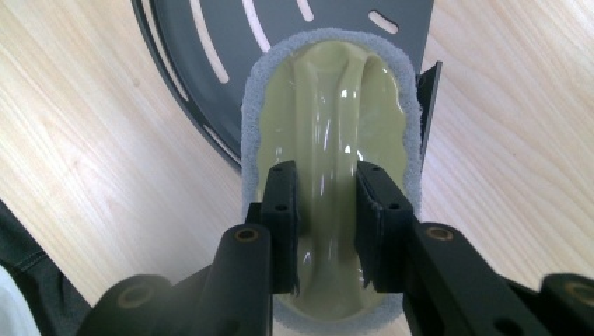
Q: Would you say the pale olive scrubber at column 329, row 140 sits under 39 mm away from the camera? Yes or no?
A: no
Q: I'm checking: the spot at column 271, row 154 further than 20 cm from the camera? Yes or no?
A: no
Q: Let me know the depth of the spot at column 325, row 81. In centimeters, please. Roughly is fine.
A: 10 cm
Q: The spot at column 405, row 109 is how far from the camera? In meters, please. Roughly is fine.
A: 0.12 m
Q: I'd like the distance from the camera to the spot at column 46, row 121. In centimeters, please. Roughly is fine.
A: 25 cm
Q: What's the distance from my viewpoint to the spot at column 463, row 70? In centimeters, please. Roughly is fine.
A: 23 cm
